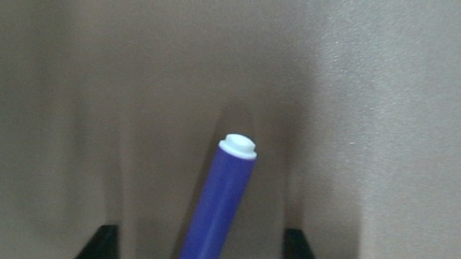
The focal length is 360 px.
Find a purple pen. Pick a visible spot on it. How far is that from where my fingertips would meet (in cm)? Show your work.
Where the fingertips would meet: at (200, 242), depth ≈ 16.4 cm
Purple pen: at (212, 237), depth ≈ 13.7 cm
Ahead = object depth − fingertip depth = 13.7 − 16.4 = -2.7 cm
Right of the fingertips ≈ 0.6 cm
Down from the fingertips ≈ -1.2 cm
Distance = √(ahead² + right² + down²) = √((-2.7)² + 0.6² + (-1.2)²) = 3.0 cm
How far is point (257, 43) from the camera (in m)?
0.137
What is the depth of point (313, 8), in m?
0.133
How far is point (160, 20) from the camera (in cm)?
14.0
